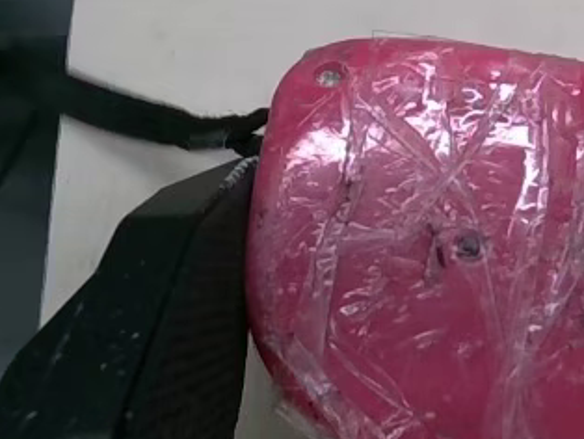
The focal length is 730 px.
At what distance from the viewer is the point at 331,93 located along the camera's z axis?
0.313 feet

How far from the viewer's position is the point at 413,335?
0.280 feet

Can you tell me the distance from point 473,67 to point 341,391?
0.04 m

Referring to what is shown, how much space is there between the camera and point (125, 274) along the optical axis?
0.07 meters

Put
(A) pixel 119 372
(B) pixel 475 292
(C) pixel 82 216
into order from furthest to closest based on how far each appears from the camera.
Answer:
1. (C) pixel 82 216
2. (B) pixel 475 292
3. (A) pixel 119 372

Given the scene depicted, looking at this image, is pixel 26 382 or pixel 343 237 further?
pixel 343 237

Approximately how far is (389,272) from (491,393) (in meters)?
0.02

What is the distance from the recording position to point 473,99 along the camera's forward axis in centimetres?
9.3

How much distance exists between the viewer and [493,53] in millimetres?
95

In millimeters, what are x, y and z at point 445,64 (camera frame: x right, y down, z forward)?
(20, -21, 95)

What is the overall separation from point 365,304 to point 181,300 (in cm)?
2.4

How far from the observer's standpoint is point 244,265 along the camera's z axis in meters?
0.09

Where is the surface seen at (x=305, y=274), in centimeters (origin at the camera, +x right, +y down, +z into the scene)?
(0.2, 0.6, 8.9)

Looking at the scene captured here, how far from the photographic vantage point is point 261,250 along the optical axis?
9.1cm

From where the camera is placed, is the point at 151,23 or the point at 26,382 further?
the point at 151,23

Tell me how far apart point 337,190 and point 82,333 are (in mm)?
36

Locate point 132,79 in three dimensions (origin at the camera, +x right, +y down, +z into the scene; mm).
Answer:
(-28, -25, 134)

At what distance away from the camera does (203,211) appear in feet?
0.27

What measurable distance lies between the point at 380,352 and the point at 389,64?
38mm

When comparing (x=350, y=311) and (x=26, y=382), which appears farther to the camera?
(x=350, y=311)

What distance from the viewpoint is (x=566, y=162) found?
0.290 feet

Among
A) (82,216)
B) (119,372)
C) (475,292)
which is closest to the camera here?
(119,372)
